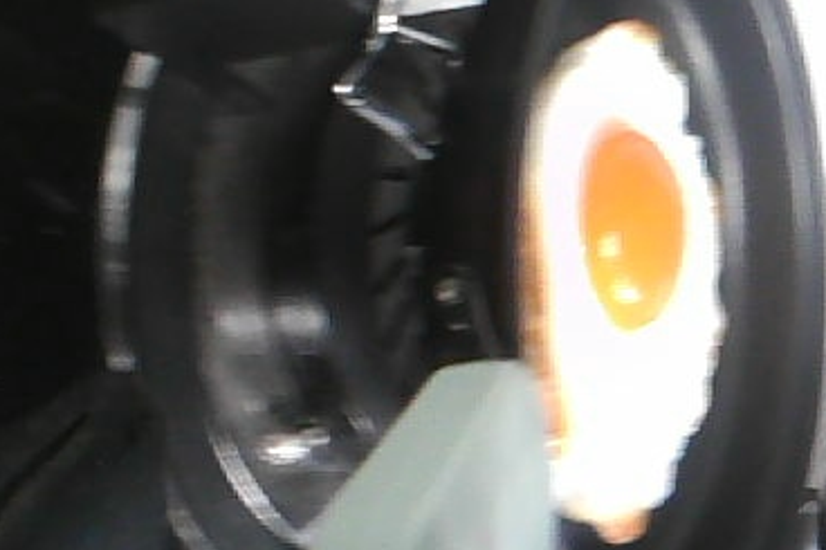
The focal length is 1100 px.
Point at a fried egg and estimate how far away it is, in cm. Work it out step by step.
Position in the image: (622, 317)
Edge pixels: (605, 31), (634, 537)
Size in the image = sqrt((634 - 605)^2 + (537 - 31)^2) = 507 px
True size: about 11.3 cm
Depth = focal length * true size / size in the image = 1100 * 11.3 / 507 = 24.5 cm
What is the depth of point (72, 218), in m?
0.20
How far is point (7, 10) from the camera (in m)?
0.19
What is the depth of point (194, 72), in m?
0.20
